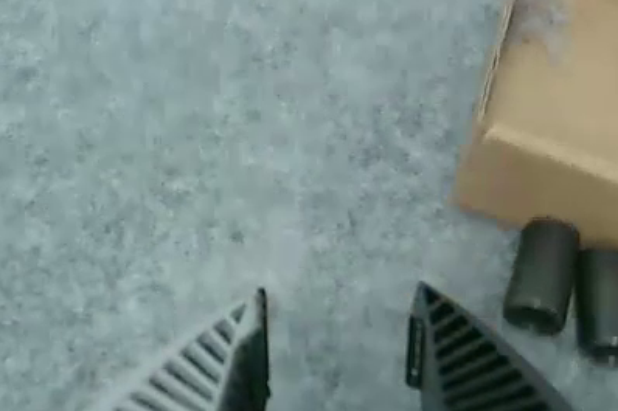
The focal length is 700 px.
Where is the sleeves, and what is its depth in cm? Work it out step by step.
Position in the image: (579, 287)
Edges: (603, 246), (613, 367)
Size in pixels = √((613 − 603)² + (367 − 246)²) = 121 px
Real size ≈ 3.4 cm
Depth = focal length × real size ÷ size in pixels = 700 × 3.4 ÷ 121 = 19.7 cm
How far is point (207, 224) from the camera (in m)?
0.206
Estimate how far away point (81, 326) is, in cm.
18.6
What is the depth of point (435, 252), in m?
0.210
